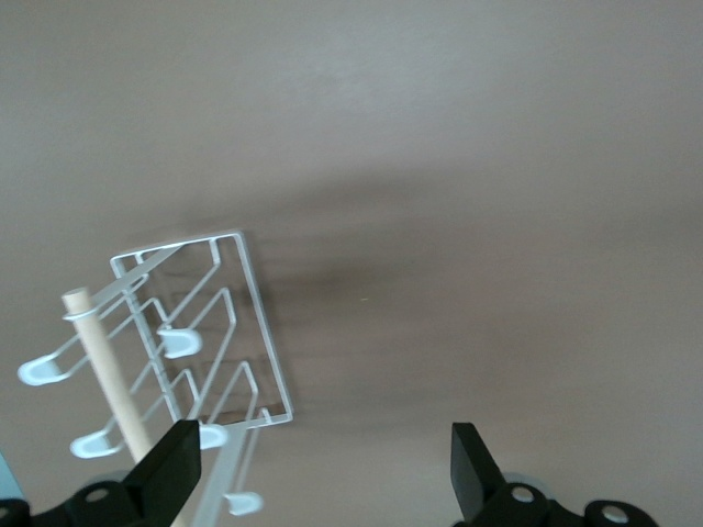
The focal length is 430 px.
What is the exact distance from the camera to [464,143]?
40.6cm

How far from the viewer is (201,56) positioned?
0.374 metres

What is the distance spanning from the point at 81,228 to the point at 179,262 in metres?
0.100

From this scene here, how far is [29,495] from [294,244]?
1.568ft

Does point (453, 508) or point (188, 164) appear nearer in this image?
point (188, 164)

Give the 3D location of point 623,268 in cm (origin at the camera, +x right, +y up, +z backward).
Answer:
(28.9, 0.0, -45.4)

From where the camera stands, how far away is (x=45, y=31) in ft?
1.197

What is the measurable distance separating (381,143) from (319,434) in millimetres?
346

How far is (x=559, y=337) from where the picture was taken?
480 mm

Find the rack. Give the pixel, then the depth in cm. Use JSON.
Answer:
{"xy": [258, 318], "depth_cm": 45.9}

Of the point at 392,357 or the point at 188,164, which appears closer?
the point at 188,164

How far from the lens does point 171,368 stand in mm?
479

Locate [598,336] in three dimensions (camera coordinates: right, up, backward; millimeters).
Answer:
(277, -78, -481)

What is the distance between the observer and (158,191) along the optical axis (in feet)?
1.354

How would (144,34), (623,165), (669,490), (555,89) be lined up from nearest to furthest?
(144,34), (555,89), (623,165), (669,490)

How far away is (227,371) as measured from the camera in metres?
0.483

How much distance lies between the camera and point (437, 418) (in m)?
0.513

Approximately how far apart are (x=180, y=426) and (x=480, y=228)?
360 millimetres
